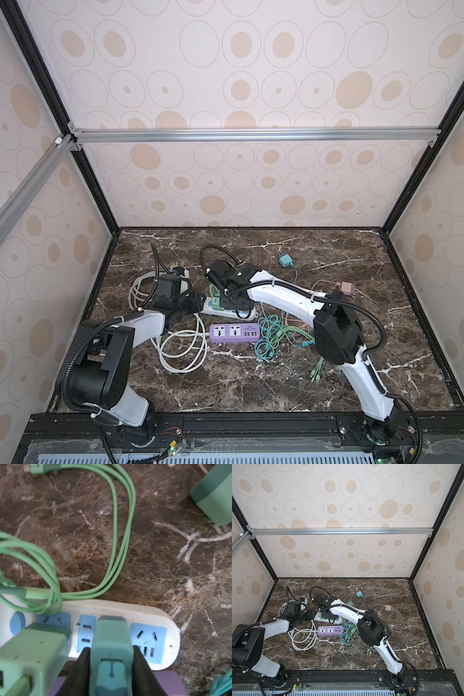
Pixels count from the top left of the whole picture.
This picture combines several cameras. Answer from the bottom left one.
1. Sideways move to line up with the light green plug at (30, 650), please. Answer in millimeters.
left: 53
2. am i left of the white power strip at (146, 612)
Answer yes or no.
yes
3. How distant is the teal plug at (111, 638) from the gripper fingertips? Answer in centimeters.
2.1
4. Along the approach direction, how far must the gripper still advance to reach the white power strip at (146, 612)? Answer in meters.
0.035
